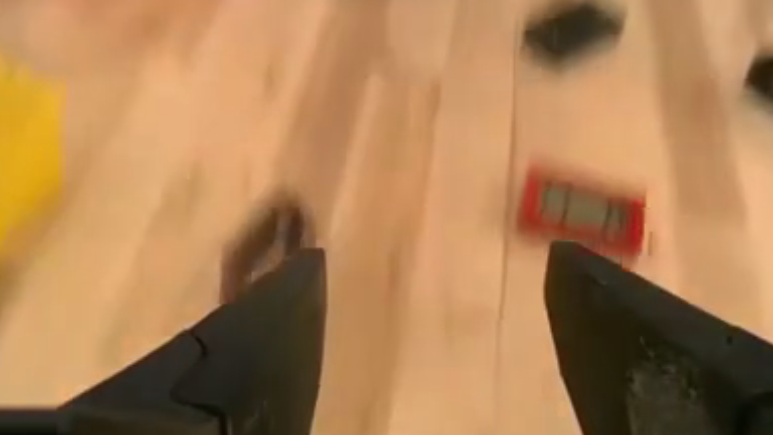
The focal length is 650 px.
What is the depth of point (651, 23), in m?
0.457
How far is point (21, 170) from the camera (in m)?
0.290
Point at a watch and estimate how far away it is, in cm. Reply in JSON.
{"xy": [264, 242], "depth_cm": 32.3}
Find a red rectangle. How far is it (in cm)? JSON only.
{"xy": [582, 208], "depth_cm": 33.8}
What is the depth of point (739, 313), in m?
0.319
